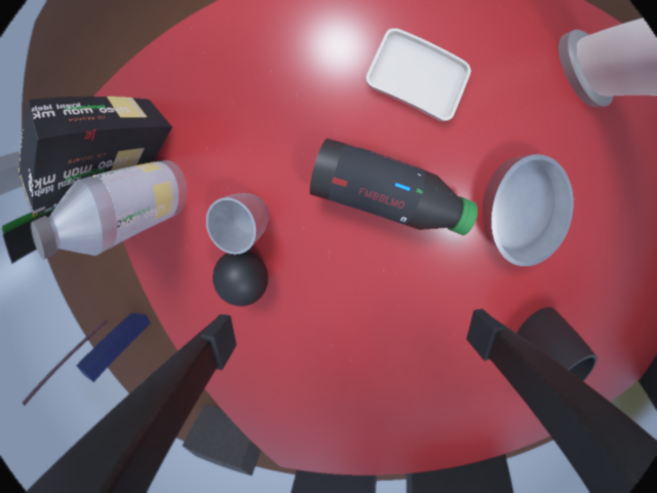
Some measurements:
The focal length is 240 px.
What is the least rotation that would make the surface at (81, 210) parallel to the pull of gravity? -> 32 degrees
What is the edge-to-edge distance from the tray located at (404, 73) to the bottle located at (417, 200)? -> 4.7 cm
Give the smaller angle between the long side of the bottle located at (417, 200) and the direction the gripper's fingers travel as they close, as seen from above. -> 16 degrees
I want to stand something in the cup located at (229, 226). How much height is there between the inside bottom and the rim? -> 3.7 cm
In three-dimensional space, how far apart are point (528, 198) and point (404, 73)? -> 16.4 cm
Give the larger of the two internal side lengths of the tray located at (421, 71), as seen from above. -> 7.3 cm
